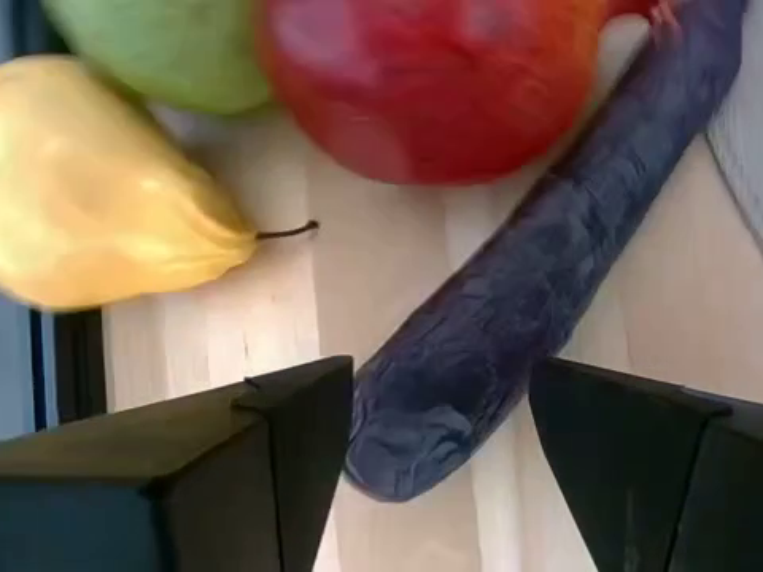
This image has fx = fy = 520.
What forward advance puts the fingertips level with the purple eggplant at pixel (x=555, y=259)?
3.7 cm.
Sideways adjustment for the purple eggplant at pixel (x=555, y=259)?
Right 3.2 cm.
